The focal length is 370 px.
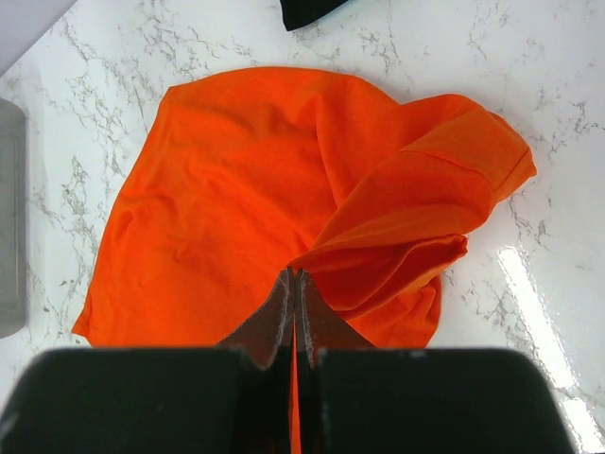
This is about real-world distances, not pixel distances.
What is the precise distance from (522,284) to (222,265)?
0.30 meters

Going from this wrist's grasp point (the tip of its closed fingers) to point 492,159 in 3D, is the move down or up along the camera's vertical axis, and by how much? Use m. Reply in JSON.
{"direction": "up", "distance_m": 0.069}

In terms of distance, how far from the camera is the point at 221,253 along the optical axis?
1.379 ft

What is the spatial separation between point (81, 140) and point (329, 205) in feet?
1.38

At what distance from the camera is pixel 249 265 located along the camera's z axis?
16.04 inches

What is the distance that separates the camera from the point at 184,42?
0.46 m

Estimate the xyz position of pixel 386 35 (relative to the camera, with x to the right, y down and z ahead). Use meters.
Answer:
(0.081, -0.183, 0.349)

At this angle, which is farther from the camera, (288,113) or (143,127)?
(143,127)

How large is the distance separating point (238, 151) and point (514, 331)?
303 mm

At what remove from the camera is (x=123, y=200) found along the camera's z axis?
0.48 m

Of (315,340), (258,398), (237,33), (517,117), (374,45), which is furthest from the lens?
(237,33)

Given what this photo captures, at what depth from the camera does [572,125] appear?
0.28m

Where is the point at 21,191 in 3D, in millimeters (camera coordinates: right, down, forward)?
(-460, -60, 602)

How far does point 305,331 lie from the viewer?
0.09 meters

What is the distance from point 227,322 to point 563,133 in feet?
1.21

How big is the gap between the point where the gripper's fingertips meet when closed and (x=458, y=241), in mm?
149

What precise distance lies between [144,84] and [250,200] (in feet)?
0.82

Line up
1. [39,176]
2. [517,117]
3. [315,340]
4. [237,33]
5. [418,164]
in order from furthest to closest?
[39,176] > [237,33] > [517,117] > [418,164] > [315,340]

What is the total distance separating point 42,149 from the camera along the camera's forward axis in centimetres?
59.0

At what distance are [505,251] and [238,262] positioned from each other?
0.26 meters

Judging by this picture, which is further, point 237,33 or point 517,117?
point 237,33

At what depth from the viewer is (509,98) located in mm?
304

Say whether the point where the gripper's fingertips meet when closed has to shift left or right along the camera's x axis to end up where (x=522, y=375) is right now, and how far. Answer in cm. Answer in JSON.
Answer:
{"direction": "right", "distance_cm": 2.2}

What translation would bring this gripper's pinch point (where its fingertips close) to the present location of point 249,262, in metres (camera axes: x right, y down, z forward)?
(-0.055, 0.017, 0.258)

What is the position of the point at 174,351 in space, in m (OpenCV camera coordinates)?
(-0.012, 0.011, 0.034)

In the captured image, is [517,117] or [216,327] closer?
[517,117]

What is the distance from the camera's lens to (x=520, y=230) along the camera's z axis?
300 mm
